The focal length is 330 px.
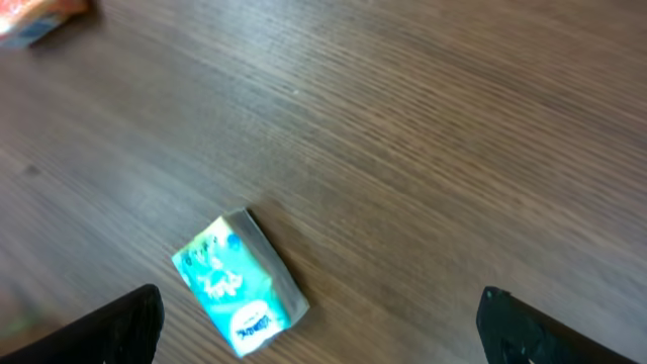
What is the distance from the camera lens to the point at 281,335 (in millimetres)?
211

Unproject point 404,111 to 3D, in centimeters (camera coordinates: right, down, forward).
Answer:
(4.4, -3.6, 17.0)

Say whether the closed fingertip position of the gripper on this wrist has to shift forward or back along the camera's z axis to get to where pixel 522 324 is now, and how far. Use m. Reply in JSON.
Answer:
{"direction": "back", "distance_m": 0.020}

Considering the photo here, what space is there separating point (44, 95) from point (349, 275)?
0.260 meters

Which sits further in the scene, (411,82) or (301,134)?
(301,134)

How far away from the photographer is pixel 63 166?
249 millimetres

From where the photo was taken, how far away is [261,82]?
192 mm

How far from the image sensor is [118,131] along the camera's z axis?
0.750 feet

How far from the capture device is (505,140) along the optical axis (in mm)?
158

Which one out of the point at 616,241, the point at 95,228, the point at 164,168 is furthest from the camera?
the point at 95,228

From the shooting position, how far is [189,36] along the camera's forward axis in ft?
0.662

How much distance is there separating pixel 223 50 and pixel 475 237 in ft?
0.581

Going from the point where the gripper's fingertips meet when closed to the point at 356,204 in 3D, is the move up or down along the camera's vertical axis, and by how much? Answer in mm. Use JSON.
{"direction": "up", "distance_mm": 22}

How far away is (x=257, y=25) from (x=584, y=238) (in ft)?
0.663

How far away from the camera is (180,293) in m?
0.231

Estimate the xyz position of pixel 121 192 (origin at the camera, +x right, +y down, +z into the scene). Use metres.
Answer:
(-0.143, 0.008, 0.235)

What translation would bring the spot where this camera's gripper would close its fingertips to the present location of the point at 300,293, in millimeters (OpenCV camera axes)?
(-12, 34, 106)

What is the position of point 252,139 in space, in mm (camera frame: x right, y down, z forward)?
(-41, -26, 199)

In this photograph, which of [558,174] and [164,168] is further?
[164,168]

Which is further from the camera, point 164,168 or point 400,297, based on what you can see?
point 164,168

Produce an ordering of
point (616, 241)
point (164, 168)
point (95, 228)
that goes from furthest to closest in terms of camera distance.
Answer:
point (95, 228) > point (164, 168) > point (616, 241)

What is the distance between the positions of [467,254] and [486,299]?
0.086 meters

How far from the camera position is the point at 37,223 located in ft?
0.875

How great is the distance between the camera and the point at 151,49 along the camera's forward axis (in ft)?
0.694

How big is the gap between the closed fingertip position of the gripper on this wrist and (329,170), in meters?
0.101

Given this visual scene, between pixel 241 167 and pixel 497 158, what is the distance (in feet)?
0.469

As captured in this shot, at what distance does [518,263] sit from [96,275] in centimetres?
29.1
